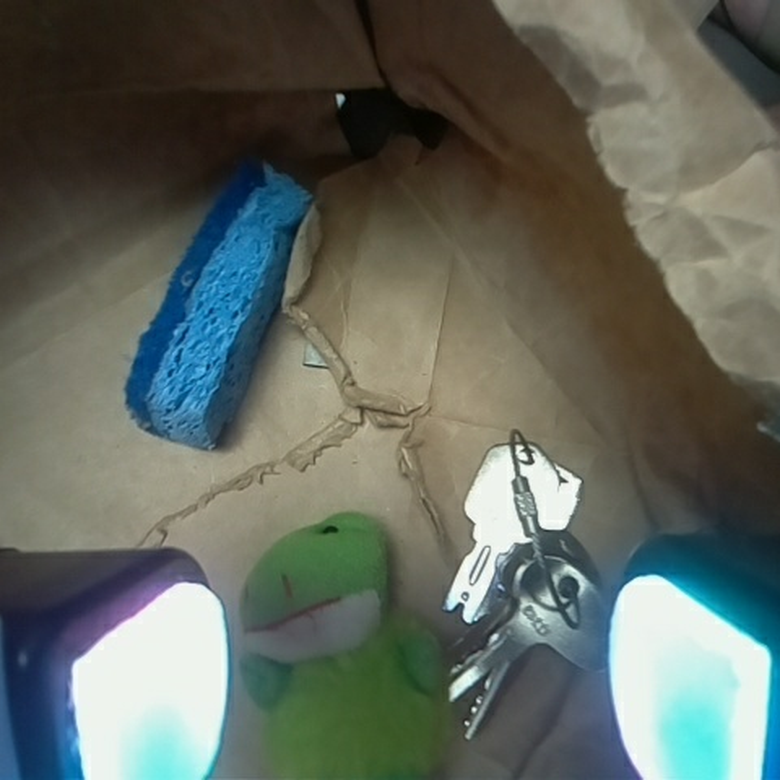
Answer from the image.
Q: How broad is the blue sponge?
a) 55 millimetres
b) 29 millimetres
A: b
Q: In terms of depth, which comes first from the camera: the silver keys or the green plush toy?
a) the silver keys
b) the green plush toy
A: b
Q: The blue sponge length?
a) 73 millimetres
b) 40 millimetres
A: a
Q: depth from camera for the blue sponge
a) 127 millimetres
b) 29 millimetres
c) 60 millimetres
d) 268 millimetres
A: a
